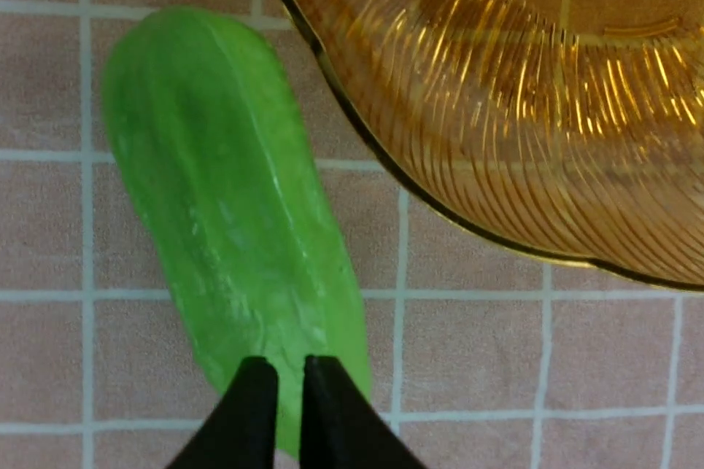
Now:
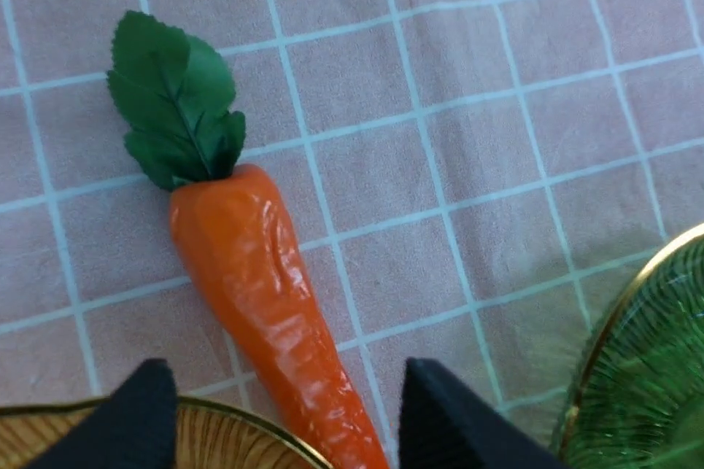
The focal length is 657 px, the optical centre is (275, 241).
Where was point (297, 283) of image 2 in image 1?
out of view
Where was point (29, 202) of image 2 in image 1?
out of view
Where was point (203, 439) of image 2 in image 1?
out of view
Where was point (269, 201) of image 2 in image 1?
out of view
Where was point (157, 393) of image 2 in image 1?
on the gripper
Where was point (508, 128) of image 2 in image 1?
out of view
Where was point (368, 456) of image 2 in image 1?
out of view
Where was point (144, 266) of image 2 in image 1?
out of view
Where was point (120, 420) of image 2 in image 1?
on the gripper
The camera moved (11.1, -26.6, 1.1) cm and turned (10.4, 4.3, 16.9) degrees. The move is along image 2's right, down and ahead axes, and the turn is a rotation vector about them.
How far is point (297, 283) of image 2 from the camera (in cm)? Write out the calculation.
Same point in image 1: out of view, so can't triangulate
Depth by eye ≈ 22.5 cm
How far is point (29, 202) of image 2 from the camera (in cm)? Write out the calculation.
Same point in image 1: out of view, so can't triangulate
Depth by eye ≈ 24.1 cm
